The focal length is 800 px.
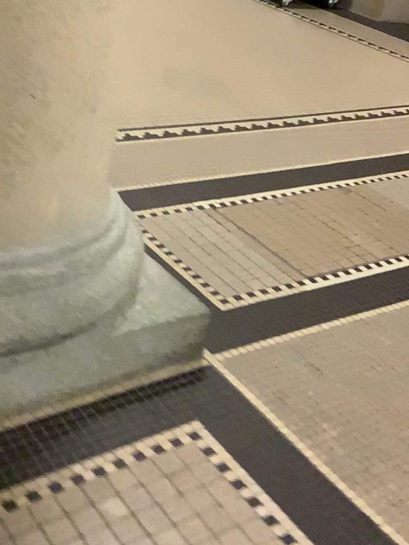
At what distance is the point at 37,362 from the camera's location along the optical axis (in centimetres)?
135

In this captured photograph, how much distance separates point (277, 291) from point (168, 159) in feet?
2.50

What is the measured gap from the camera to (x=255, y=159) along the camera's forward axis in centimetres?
261

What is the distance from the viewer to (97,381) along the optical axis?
143 centimetres

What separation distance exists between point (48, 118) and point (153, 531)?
2.10 ft

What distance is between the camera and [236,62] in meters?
3.62

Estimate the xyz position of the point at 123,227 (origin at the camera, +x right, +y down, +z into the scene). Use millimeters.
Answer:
(-157, -87, 1546)

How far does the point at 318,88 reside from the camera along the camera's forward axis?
350 cm

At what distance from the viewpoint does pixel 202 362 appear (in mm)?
1589

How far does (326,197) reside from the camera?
244 centimetres

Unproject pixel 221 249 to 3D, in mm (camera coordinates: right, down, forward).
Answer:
(42, -57, 2008)

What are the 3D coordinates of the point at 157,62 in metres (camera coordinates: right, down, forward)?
(-0.20, -0.91, 3.38)

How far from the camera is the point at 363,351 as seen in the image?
68.4 inches

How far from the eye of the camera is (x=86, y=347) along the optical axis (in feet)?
4.61

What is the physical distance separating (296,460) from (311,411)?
146 mm
